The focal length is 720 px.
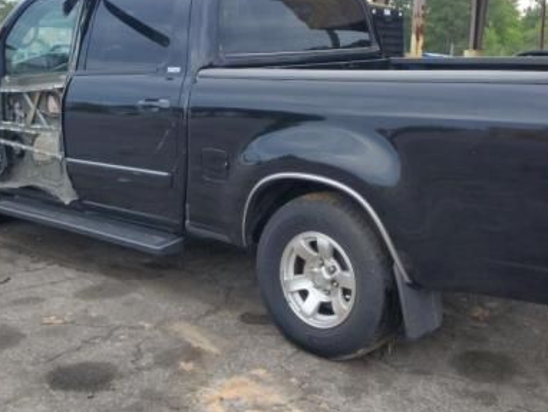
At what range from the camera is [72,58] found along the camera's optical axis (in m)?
4.67

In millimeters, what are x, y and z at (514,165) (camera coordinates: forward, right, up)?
(2735, 921, 154)

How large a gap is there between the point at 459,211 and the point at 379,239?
1.57 ft

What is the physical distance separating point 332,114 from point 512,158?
892 millimetres

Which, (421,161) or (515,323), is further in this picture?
(515,323)

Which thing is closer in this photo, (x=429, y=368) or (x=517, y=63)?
(x=429, y=368)

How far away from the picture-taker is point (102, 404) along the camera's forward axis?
125 inches

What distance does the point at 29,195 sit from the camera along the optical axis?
5317mm

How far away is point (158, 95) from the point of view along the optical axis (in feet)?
13.3

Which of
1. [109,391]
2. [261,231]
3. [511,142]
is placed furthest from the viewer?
[261,231]

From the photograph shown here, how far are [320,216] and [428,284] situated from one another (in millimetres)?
597

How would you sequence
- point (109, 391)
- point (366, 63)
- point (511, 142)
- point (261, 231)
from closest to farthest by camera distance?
point (511, 142), point (109, 391), point (261, 231), point (366, 63)

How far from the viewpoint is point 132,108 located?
4.20 metres

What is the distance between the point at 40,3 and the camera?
507 cm

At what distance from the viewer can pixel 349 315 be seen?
11.1 ft

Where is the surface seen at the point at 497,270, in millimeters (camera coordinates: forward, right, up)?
(2896, 902, -261)

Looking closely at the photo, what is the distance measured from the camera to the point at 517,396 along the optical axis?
326cm

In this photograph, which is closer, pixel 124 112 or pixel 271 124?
pixel 271 124

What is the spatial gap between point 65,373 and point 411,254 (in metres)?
1.71

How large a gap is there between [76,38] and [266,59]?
131 centimetres

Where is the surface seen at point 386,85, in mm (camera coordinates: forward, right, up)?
(3106, 488, 522)

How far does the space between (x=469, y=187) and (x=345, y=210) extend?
66cm

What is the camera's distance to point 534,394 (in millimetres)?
3290
